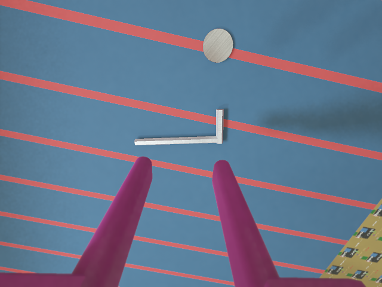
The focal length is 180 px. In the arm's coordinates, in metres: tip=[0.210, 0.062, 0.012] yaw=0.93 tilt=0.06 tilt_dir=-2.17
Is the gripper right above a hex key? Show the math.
Hex key: pixel (190, 139)
Going straight down, the gripper lands at: (189, 126)
Error right in the image ≈ 0.001 m
Error up in the image ≈ -0.010 m
Image right, in the arm's axes = (cos(yaw), sin(yaw)) = (cos(0.93), sin(0.93)) = (0.598, 0.802)
Image up, in the arm's axes = (-sin(yaw), cos(yaw)) = (-0.802, 0.598)
Move = error right * image right + error up * image up = 0.001 * (0.598, 0.802) + (-0.010) * (-0.802, 0.598) = (0.009, -0.005) m
New position = tip + move = (0.210, 0.062) + (0.009, -0.005) = (0.219, 0.057) m
Distance to move = sqrt(0.009^2 + (-0.005)^2) = 0.010 m
Lined up (within 0.02 m)? 0.010 < 0.02, so yes
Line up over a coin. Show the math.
Coin: pixel (218, 45)
Going straight down, the gripper lands at: (189, 126)
Error right in the image ≈ 0.018 m
Error up in the image ≈ 0.067 m
Image right, in the arm's axes = (cos(yaw), sin(yaw)) = (cos(0.93), sin(0.93)) = (0.598, 0.802)
Image up, in the arm's axes = (-sin(yaw), cos(yaw)) = (-0.802, 0.598)
Move = error right * image right + error up * image up = 0.018 * (0.598, 0.802) + 0.067 * (-0.802, 0.598) = (-0.043, 0.055) m
New position = tip + move = (0.210, 0.062) + (-0.043, 0.055) = (0.167, 0.117) m
Distance to move = sqrt((-0.043)^2 + 0.055^2) = 0.070 m
Lined up already (within 0.02 m)? 0.070 >= 0.02, so no
